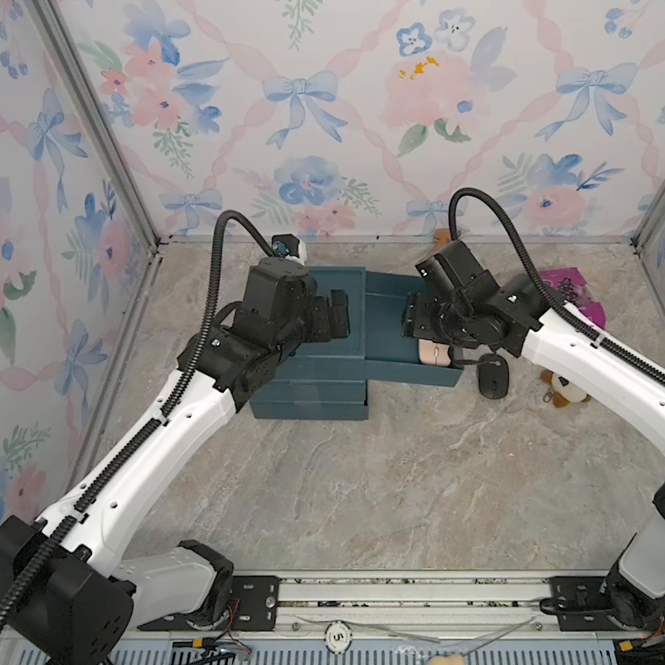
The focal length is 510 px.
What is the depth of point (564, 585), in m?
0.77
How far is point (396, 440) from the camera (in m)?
0.93
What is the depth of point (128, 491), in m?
0.43
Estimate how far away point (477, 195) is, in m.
0.61
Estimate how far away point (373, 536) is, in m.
0.82
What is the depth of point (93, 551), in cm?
39.8
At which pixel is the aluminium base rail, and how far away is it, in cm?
(506, 611), 76.7 cm
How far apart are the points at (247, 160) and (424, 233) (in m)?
0.45
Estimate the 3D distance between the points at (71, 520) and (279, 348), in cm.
25.5
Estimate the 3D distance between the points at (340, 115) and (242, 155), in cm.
23.2
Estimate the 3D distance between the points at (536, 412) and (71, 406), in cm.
86.1
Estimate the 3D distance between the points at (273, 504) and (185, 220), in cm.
71.1
